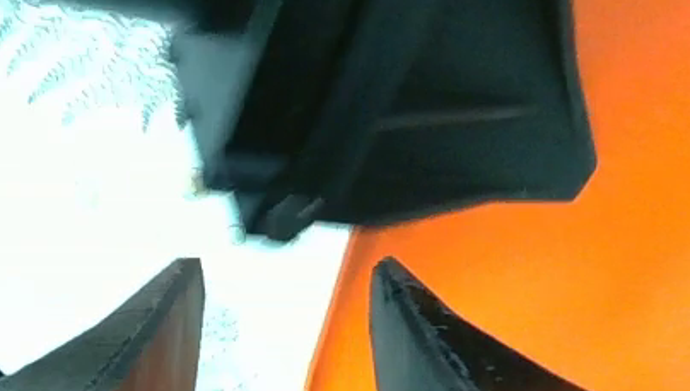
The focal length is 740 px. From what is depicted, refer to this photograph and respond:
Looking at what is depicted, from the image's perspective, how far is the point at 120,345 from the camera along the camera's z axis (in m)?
0.094

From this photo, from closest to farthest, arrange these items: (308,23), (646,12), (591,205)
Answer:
(308,23) → (646,12) → (591,205)

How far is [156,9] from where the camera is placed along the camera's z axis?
10.8 centimetres

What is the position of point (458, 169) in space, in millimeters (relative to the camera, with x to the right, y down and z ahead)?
(23, -5, 158)

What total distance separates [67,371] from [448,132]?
0.298 ft

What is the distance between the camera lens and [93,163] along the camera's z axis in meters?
0.356

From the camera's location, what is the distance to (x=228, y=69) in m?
0.109

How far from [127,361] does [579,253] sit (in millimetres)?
255

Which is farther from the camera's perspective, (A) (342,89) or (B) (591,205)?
(B) (591,205)

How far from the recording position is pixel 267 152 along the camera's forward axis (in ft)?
0.377

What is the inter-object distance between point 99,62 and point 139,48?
0.073 feet

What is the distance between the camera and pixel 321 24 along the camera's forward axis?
10.4 centimetres

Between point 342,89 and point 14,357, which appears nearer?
point 342,89

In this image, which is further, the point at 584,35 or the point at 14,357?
the point at 14,357

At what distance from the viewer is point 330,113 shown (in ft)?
0.383

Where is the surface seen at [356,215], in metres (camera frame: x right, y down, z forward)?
(0.002, 0.004, 0.136)

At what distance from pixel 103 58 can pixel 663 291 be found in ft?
0.881

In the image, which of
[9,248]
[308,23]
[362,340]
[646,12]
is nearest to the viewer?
[308,23]

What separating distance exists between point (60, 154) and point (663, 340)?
11.32 inches

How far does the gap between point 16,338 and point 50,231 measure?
65mm

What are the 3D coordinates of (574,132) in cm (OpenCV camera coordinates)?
(5.0, -1.4, 16.5)

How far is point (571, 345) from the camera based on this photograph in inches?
12.64

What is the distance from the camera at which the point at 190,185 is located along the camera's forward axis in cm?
34.6
